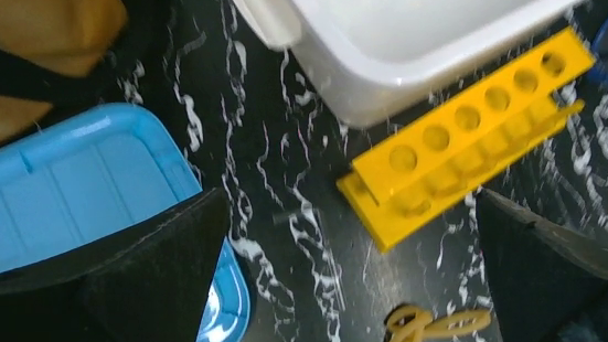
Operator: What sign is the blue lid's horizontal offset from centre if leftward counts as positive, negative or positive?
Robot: positive
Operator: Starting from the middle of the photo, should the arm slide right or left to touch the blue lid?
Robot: left
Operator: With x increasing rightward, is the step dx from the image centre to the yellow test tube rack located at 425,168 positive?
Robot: yes
